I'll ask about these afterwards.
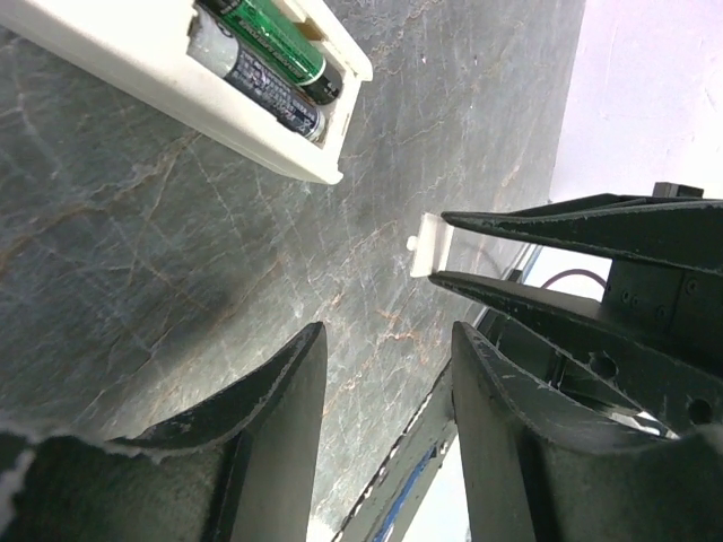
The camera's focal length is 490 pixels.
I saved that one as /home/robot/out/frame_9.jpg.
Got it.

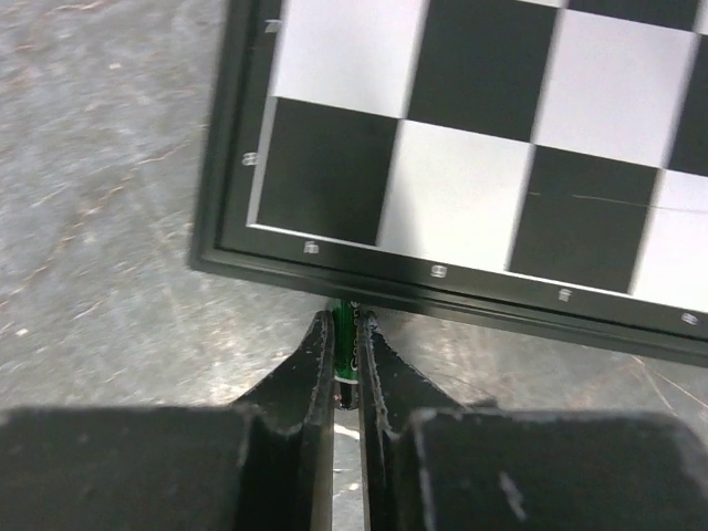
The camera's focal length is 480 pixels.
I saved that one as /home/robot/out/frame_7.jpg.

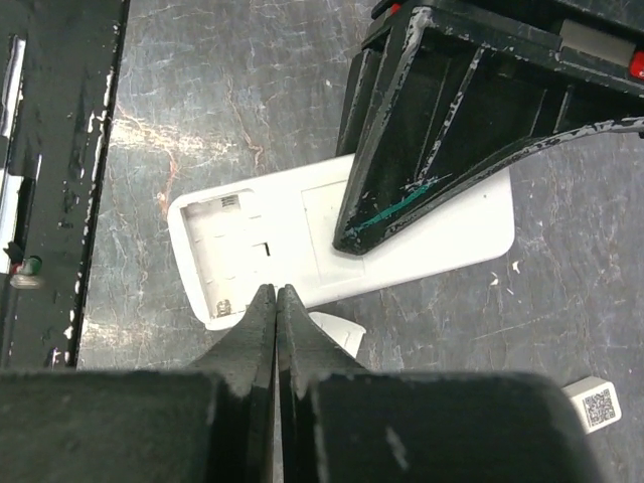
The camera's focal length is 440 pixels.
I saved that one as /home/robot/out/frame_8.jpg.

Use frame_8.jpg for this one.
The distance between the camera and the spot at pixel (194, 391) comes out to thirty-three millimetres.
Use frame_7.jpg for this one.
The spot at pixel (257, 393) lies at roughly eighty-five millimetres from the camera.
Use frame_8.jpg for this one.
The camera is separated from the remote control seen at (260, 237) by one hundred sixty-one millimetres.
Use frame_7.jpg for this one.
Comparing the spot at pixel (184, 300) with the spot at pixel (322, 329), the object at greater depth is the spot at pixel (184, 300).
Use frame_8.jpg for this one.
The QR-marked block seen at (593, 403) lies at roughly three hundred ninety-two millimetres from the camera.
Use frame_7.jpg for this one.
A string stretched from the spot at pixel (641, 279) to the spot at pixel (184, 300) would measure one hundred thirty-seven millimetres.
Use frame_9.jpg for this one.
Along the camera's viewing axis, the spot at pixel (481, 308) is four hundred thirty-eight millimetres out.
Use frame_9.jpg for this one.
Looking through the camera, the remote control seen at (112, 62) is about seventy-six millimetres away.
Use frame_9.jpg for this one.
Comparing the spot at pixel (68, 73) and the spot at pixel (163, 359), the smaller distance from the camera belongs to the spot at pixel (68, 73).
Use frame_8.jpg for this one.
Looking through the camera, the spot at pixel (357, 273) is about one hundred seventy millimetres away.
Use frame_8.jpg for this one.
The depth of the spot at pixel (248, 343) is ninety-one millimetres.
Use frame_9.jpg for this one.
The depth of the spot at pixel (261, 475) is seventy-four millimetres.
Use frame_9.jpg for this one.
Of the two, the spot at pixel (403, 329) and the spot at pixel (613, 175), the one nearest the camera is the spot at pixel (403, 329).
